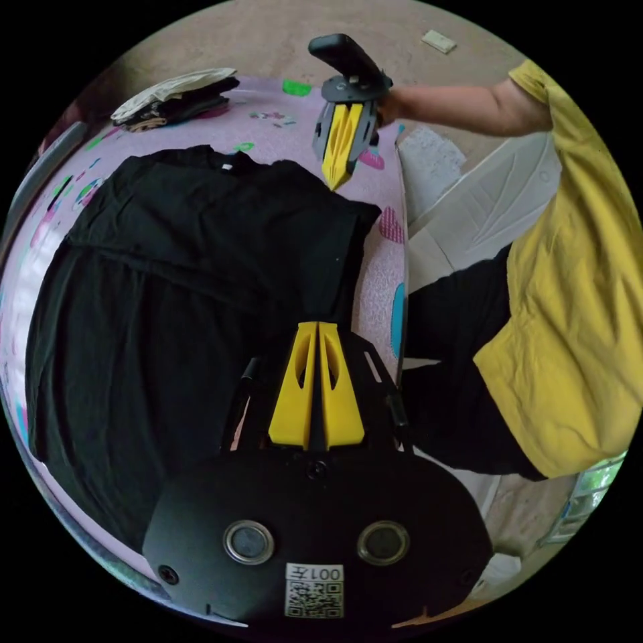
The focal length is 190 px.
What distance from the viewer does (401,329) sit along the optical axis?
244 mm

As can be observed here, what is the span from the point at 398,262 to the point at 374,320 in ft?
0.395

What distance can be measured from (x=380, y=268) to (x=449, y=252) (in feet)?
5.568

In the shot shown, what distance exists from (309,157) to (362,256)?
28.7 centimetres

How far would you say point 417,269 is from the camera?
1.321m

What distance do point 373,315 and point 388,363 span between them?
6.3 centimetres

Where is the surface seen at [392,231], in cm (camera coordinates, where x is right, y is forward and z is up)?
(12.3, 30.4, 17.4)

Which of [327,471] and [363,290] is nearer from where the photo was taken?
[327,471]

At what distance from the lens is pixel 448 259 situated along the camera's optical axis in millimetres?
1503

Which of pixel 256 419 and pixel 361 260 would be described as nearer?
pixel 256 419

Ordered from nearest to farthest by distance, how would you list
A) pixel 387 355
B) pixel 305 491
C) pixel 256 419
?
1. pixel 305 491
2. pixel 256 419
3. pixel 387 355

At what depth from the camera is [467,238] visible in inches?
48.34

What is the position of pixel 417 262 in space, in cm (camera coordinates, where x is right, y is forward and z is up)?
(73.3, 134.4, 51.9)

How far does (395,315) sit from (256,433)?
0.755ft

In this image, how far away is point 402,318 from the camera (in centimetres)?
25.0

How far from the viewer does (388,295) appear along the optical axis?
25.4cm

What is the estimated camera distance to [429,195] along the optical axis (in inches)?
29.06

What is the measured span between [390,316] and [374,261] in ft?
0.284

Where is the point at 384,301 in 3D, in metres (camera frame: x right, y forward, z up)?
(0.081, 0.249, 0.036)

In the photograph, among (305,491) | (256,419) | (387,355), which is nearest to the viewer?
(305,491)

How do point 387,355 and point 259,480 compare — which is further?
point 387,355

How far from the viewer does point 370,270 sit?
0.844 ft

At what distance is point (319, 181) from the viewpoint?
10.77 inches
